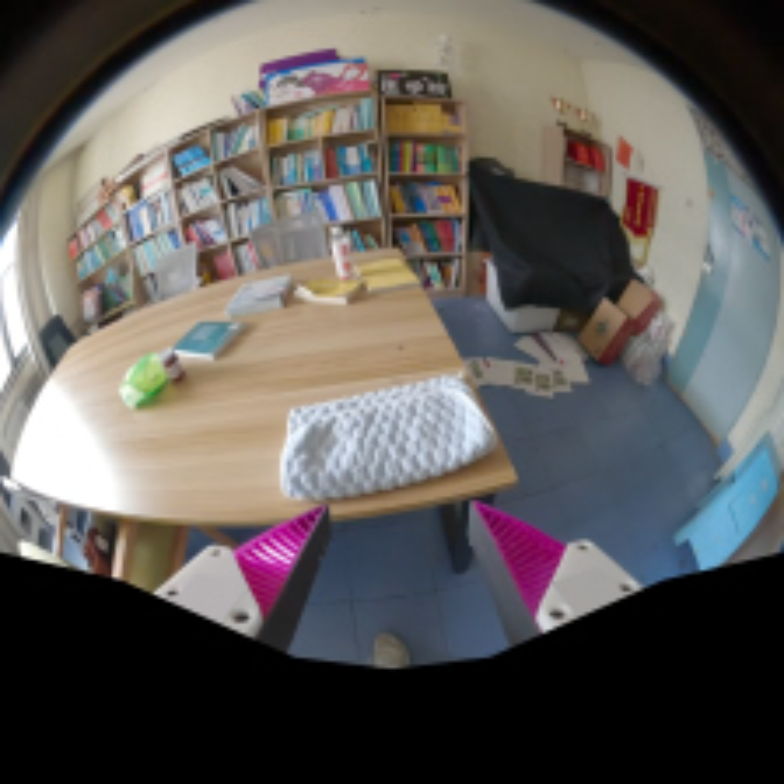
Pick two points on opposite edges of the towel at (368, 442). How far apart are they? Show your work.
Physical size ≈ 32.9 cm
Endpoints: (283, 462), (484, 417)
Size in the image = √((484 - 283)² + (462 - 417)²) = 206 px
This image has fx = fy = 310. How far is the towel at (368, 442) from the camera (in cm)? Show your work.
Depth = focal length × physical size / size in the image = 310 × 32.9 / 206 = 49.5 cm
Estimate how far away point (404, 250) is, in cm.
225.8
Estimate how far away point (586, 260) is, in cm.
175.1
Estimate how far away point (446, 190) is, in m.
1.974
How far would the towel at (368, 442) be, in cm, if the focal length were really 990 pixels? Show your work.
Depth = focal length × physical size / size in the image = 990 × 32.9 / 206 = 158.1 cm
